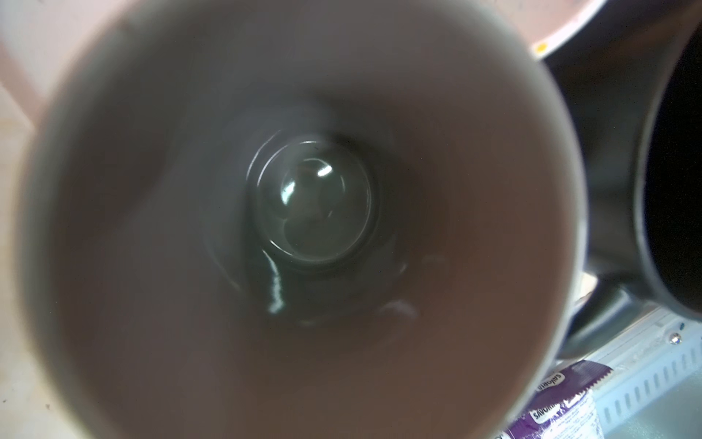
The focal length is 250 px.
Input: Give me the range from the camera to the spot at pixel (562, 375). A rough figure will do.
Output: ~7 inches
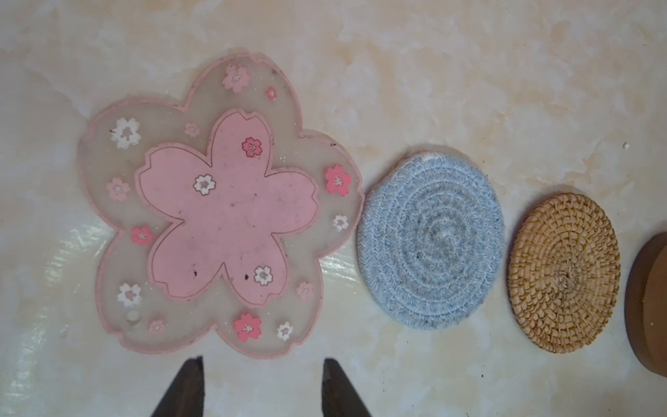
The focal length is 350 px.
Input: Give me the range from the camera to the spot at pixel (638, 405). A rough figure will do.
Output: ~14 inches
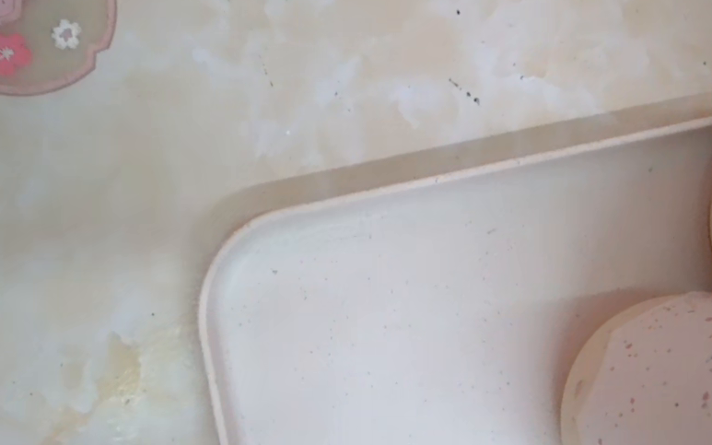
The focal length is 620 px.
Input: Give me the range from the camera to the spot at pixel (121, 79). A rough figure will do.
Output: ~9 inches
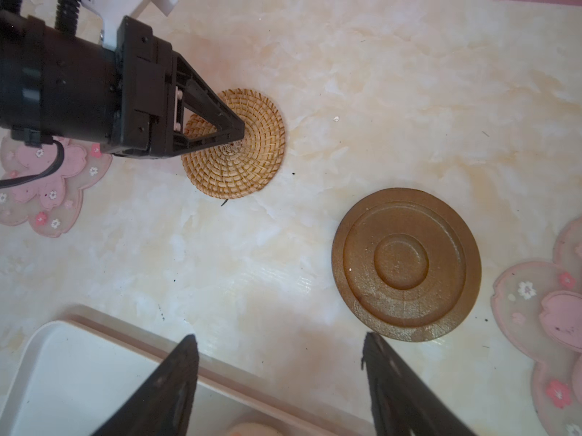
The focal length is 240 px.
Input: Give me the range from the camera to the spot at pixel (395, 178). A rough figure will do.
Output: ~9 inches
